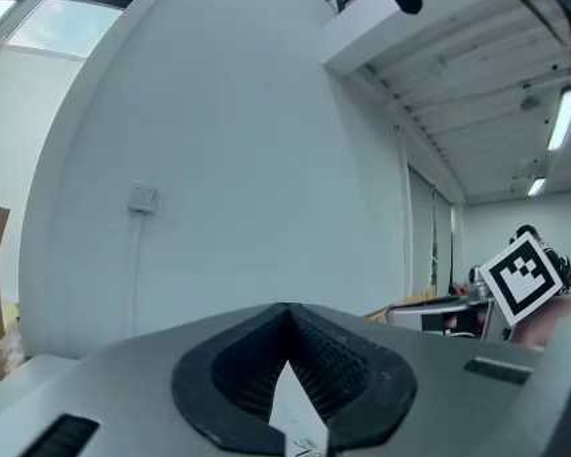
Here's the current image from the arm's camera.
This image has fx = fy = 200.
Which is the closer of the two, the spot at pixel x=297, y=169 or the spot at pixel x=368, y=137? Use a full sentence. Between the spot at pixel x=297, y=169 and the spot at pixel x=368, y=137, the lens is nearest to the spot at pixel x=297, y=169.
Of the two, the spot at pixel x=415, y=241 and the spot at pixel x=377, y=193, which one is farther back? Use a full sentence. In terms of distance to the camera, between the spot at pixel x=415, y=241 and the spot at pixel x=377, y=193 the larger belongs to the spot at pixel x=415, y=241.
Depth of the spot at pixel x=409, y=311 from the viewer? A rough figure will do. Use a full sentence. In this image, the depth of the spot at pixel x=409, y=311 is roughly 0.2 meters.
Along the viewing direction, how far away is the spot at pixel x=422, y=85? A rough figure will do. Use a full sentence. As far as I can tell, the spot at pixel x=422, y=85 is 1.4 meters from the camera.
